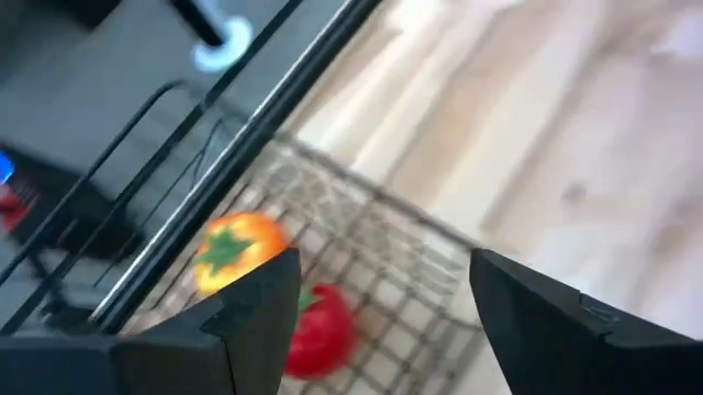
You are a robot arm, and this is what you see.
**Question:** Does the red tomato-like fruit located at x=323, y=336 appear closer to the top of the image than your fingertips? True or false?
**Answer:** False.

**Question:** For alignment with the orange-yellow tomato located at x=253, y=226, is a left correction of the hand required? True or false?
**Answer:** true

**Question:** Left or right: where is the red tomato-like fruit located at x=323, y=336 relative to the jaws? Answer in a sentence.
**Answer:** From the hand's current position, the red tomato-like fruit located at x=323, y=336 is to the left.

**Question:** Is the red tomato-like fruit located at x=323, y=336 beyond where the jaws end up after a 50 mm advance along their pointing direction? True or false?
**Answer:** true

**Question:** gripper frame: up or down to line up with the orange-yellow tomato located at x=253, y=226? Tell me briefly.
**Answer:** Move down.

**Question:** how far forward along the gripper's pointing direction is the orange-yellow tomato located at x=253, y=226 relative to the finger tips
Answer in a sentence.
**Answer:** The gripper's remaining advance to be level with the orange-yellow tomato located at x=253, y=226 is 16.5 cm.

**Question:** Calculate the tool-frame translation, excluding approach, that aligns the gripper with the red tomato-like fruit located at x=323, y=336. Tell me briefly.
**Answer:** It's 3.1 cm left and 11.1 cm down.

